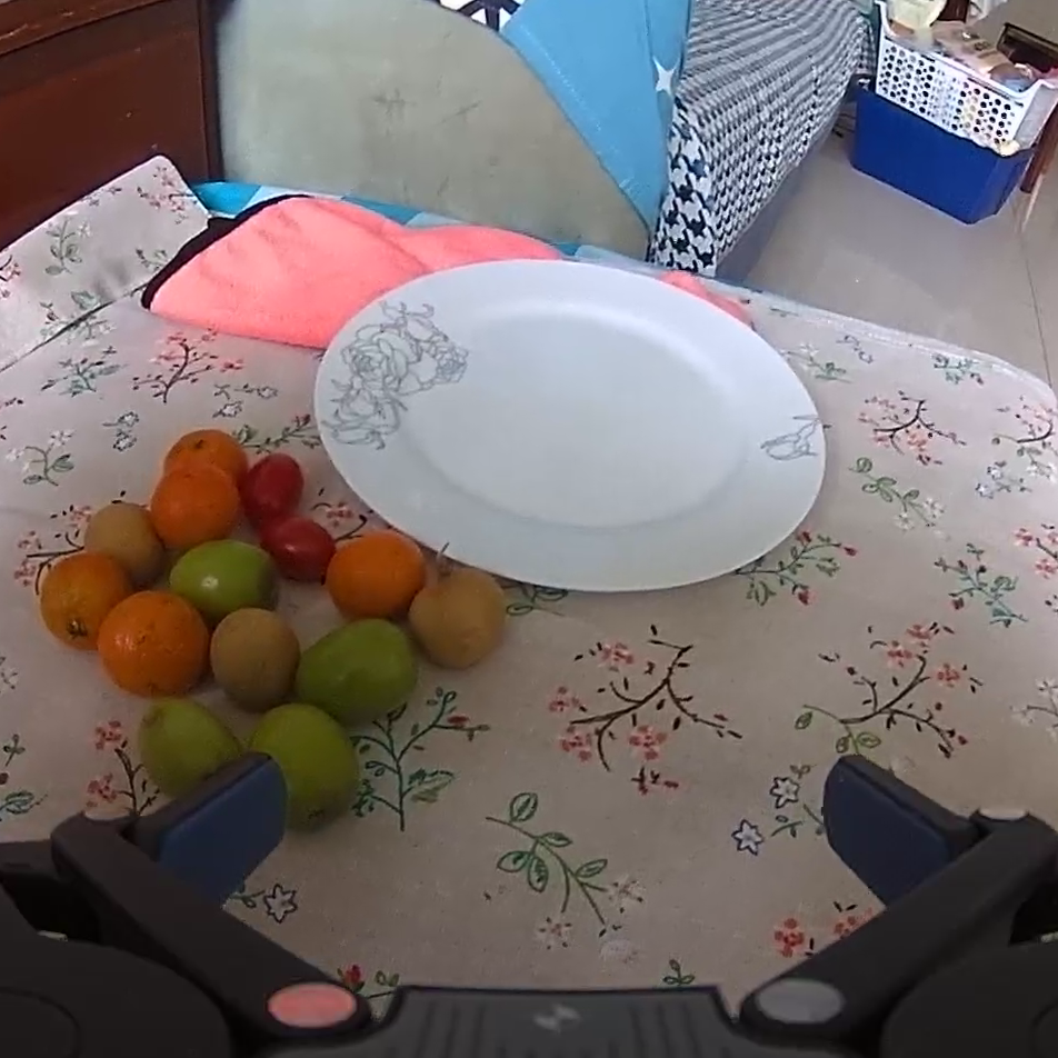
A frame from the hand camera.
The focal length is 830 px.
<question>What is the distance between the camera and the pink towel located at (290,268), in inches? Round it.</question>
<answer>15 in</answer>
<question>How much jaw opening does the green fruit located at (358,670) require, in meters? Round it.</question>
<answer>0.03 m</answer>
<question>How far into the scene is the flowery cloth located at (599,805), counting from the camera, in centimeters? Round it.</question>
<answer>23 cm</answer>
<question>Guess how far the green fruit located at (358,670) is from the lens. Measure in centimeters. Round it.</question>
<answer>22 cm</answer>
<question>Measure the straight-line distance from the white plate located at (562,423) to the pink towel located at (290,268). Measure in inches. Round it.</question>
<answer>6 in</answer>
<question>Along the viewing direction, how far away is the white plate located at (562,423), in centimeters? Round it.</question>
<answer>33 cm</answer>
